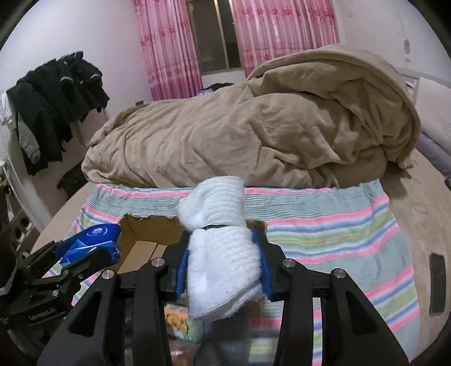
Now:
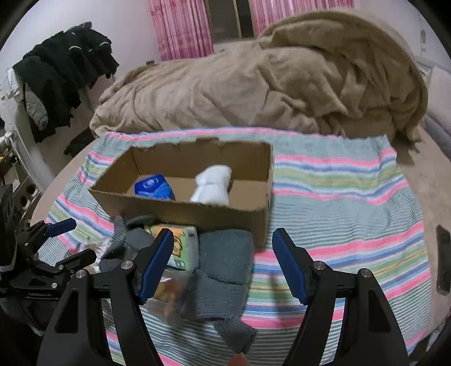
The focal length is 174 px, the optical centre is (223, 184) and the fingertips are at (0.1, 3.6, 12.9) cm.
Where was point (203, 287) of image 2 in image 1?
[210, 356]
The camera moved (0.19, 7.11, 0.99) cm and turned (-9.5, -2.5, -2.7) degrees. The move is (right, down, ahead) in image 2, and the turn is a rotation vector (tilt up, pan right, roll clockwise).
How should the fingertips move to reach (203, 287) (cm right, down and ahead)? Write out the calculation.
In image 1: (210, 356)
Lens distortion: too large to triangulate
Depth by eye: about 13.6 cm
Right of the camera: about -1.8 cm
Down from the camera: about 9.3 cm
Offset = (right, down, depth) - fingertips = (-1.8, 9.3, 13.6) - (0.1, 3.6, 12.9) = (-1.9, 5.7, 0.7) cm
Would closing now pinch that exact spot? no
